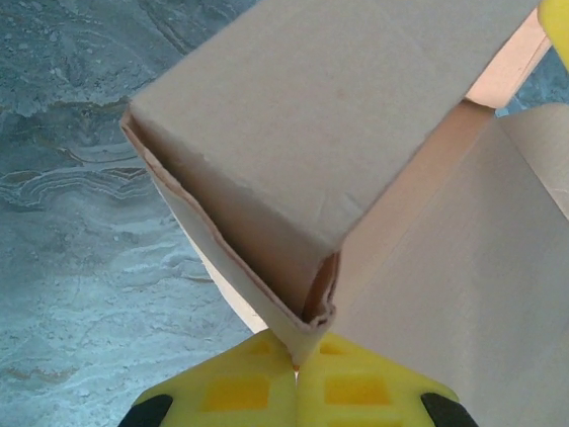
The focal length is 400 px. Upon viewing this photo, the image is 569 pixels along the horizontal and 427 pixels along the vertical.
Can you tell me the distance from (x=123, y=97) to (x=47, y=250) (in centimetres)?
9.5

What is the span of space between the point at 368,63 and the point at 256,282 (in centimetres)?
4.0

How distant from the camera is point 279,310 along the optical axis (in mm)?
64

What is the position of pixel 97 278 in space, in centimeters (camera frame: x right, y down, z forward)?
(-10.5, 3.7, 22.4)

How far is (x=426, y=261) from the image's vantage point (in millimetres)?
153

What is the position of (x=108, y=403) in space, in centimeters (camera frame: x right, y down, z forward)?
(-9.9, 10.7, 22.6)

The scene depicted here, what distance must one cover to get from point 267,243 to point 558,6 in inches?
5.52

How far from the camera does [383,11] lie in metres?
0.07

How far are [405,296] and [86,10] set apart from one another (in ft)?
0.75

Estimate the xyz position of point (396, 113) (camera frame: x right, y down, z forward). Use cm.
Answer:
(1.7, -1.5, 6.1)

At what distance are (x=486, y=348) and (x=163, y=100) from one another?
15.2cm

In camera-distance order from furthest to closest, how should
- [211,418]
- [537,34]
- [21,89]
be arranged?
[21,89]
[537,34]
[211,418]

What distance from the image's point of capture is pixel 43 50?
21.1cm

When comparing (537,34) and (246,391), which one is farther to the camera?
(537,34)

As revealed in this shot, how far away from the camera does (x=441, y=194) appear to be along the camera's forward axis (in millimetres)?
161

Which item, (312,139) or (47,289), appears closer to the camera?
(312,139)

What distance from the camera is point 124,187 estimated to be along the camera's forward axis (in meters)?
0.23

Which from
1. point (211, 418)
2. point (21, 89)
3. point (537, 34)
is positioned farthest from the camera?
point (21, 89)

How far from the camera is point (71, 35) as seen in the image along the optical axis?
218mm

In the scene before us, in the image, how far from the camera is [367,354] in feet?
0.25

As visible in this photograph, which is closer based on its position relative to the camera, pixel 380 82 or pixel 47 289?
pixel 380 82

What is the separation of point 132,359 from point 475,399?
0.18 meters

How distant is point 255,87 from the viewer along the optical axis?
0.06 meters
